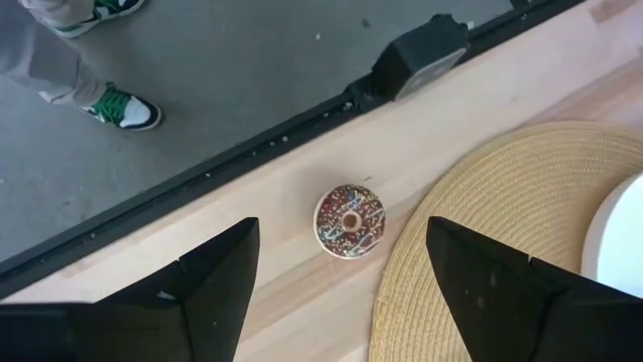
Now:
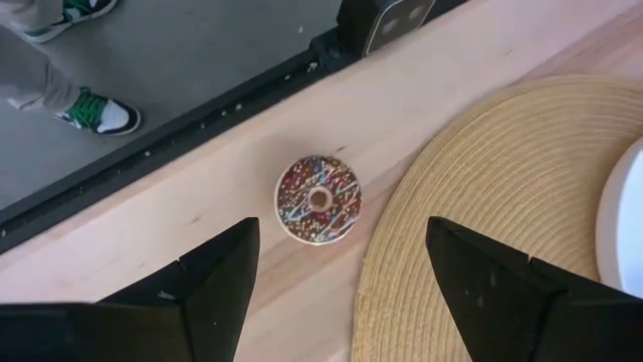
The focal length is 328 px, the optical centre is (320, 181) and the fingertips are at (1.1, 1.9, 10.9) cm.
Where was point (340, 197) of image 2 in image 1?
[368, 221]
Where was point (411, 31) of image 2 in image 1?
[434, 80]
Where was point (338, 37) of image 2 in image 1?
[371, 83]
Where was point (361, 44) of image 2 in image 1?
[392, 93]
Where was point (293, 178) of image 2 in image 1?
[331, 204]
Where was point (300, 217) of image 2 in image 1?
[335, 236]
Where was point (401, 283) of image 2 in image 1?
[413, 293]
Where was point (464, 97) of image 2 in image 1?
[475, 137]
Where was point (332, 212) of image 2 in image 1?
[361, 233]
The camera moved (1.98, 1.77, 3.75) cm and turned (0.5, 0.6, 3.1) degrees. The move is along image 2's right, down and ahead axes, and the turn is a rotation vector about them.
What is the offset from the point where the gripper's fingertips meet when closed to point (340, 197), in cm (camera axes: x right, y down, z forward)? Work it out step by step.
Same point in image 1: (368, 221)
Lens distortion: small
Without the rotation = (368, 221) rotated by (-0.5, -0.6, -3.1) degrees = (367, 221)
Shift in x = 367 - 340 = 27 px
Pixels from centre = 367 - 320 = 47 px
Depth = (focal length · move right - pixels from centre · move ahead) / shift = (328 · 1.98 - 47 · 3.75) / 27 = (649.44 - 176.25) / 27 = 473.19 / 27 = 17.5 cm
Right of the camera = (x - centre x) · depth / focal length = (340 - 320) · 17.5 / 328 = 1.1 cm
Down from the camera = (y - centre y) · depth / focal length = (197 - 181) · 17.5 / 328 = 0.9 cm
Offset = (right, down, depth) - fingertips = (1.1, 0.9, 17.5) - (1.1, 1.9, 10.9) = (0.0, -1.0, 6.6) cm
Between the fingers? no
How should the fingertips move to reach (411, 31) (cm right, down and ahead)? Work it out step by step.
Same point in image 1: (434, 80)
Lens distortion: small
Without the rotation = (434, 80) rotated by (-0.5, -0.6, -3.1) degrees = (424, 78)
Shift in y = 78 - 31 = 47 px
Pixels from centre = 78 - 181 = -103 px
Depth = (focal length · move down - pixels from centre · move ahead) / shift = (328 · 1.77 - (-103) · 3.75) / 47 = (580.56 - (-386.25)) / 47 = 966.81 / 47 = 20.6 cm
Right of the camera = (x - centre x) · depth / focal length = (411 - 320) · 20.6 / 328 = 5.7 cm
Down from the camera = (y - centre y) · depth / focal length = (31 - 181) · 20.6 / 328 = -9.4 cm
Offset = (right, down, depth) - fingertips = (5.7, -9.4, 20.6) - (1.1, 1.9, 10.9) = (4.6, -11.3, 9.7) cm
Between the fingers? no
